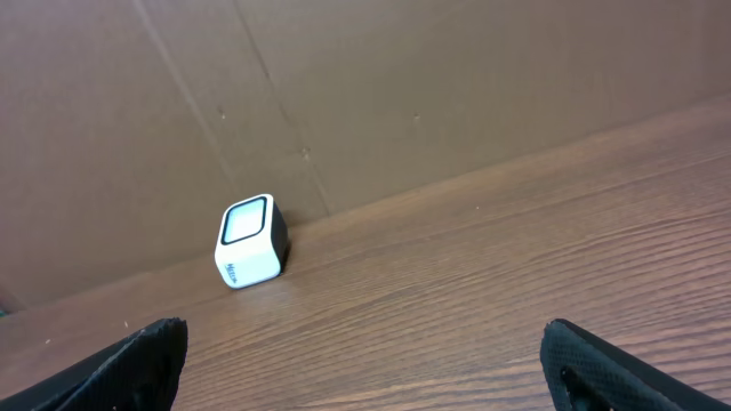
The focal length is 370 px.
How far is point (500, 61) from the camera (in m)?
0.55
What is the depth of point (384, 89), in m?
0.58
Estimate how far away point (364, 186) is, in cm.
65.1
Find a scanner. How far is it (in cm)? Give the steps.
Position in the image: (248, 241)
Edge pixels: (214, 253), (287, 229)
Apparent size = √((287 − 214)² + (253 − 229)²) = 77 px
Actual size ≈ 11.5 cm
Depth = focal length × actual size ÷ apparent size = 370 × 11.5 ÷ 77 = 55.3 cm
